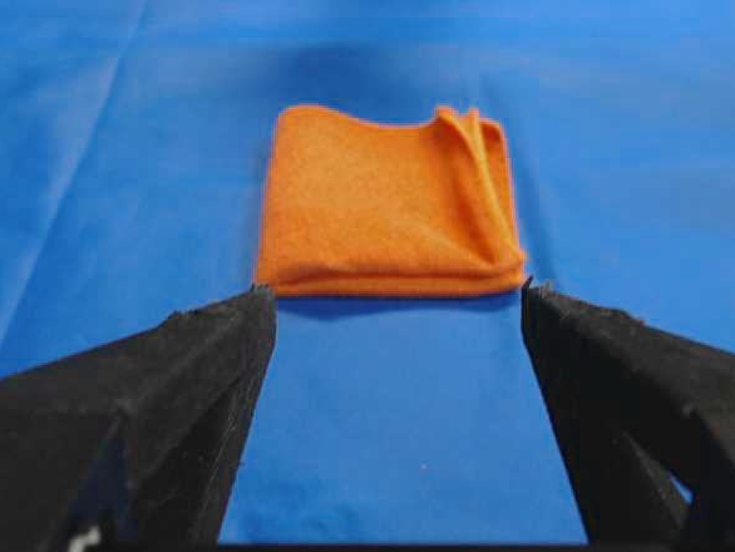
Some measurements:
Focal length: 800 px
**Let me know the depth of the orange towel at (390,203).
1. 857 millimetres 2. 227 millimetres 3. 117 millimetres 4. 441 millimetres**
4

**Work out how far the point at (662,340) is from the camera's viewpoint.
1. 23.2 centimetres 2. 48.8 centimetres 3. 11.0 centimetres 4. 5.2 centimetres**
3

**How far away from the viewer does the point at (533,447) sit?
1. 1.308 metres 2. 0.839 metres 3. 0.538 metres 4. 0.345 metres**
4

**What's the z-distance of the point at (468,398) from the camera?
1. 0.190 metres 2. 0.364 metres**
2

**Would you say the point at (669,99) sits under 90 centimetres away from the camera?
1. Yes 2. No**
1

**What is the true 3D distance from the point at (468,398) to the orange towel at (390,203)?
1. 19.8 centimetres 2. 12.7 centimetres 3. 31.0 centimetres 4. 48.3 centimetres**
2

